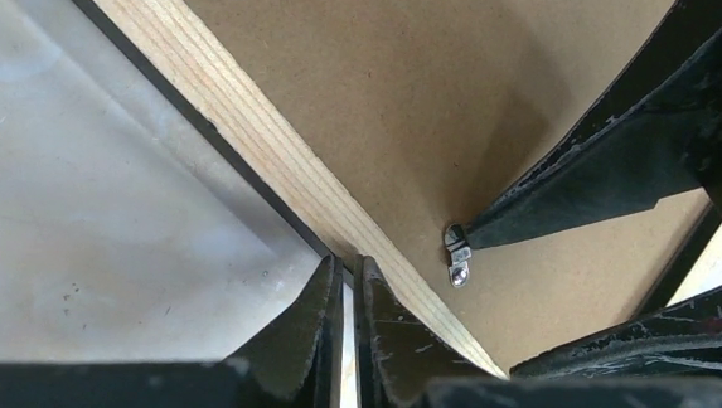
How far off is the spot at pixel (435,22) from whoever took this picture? Approximately 16.1 cm
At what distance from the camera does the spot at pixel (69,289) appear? Approximately 13.2 cm
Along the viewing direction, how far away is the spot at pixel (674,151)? Approximately 15.6 cm
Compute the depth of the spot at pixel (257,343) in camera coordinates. Approximately 9.1 cm
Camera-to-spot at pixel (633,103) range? Approximately 14.0 cm
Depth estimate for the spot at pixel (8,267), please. Approximately 12.4 cm
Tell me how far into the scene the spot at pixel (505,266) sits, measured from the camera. Approximately 19.7 cm
